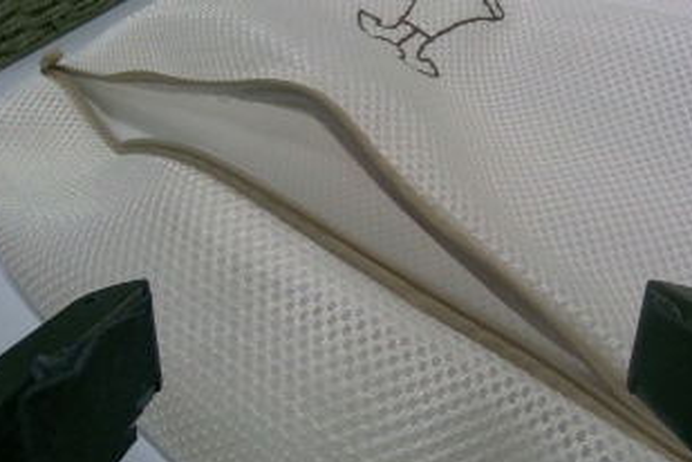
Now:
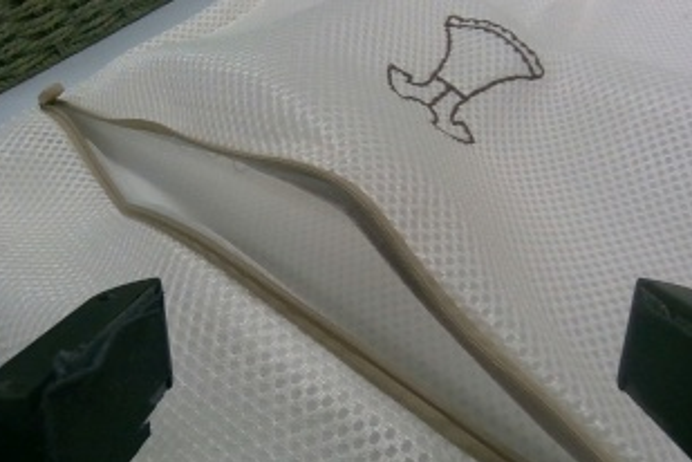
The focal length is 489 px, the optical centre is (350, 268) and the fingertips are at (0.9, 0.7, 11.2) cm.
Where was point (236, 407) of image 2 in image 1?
[251, 301]
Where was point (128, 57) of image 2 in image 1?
[121, 24]
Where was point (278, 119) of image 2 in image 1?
[256, 50]
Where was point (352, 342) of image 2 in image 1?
[343, 236]
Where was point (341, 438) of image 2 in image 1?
[345, 322]
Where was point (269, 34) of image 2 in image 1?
out of view
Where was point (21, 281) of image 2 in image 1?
[32, 209]
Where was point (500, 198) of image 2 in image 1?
[464, 121]
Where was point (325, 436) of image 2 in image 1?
[331, 321]
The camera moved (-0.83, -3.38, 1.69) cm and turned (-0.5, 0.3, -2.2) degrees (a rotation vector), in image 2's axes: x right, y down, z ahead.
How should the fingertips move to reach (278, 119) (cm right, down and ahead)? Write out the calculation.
Match in image 1: (256, 50)
Lens distortion: small
With the camera's turn undone = (256, 50) rotated by (0.5, -0.3, 2.2) degrees = (262, 41)
Parallax in y = 41 − 119 = -78 px
Pixels from centre = 41 − 268 = -227 px
Depth = (focal length × move down − pixels from centre × move ahead) / parallax = (489 × (-3.38) − (-227) × 1.69) / (-78) = (-1652.82 − (-383.63)) / (-78) = -1269.19 / (-78) = 16.3 cm
Right of the camera = (x − centre x) × depth / focal length = (278 − 350) × 16.3 / 489 = -2.4 cm
Down from the camera = (y − centre y) × depth / focal length = (119 − 268) × 16.3 / 489 = -5.0 cm
From the fingertips = (right, down, depth) − fingertips = (-2.4, -5.0, 16.3) − (0.9, 0.7, 11.2) = (-3.3, -5.7, 5.1) cm
Between the fingers? no
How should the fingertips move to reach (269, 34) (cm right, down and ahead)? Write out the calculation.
Match in image 1: out of view, so can't triangulate
Estimated depth ≈ 20.4 cm
Right of the camera = (x − centre x) × depth / focal length = (269 − 350) × 20.4 / 489 = -3.4 cm
Down from the camera = (y − centre y) × depth / focal length = (34 − 268) × 20.4 / 489 = -9.8 cm
From the fingertips = (right, down, depth) − fingertips = (-3.4, -9.8, 20.4) − (0.9, 0.7, 11.2) = (-4.3, -10.5, 9.2) cm
Between the fingers? no
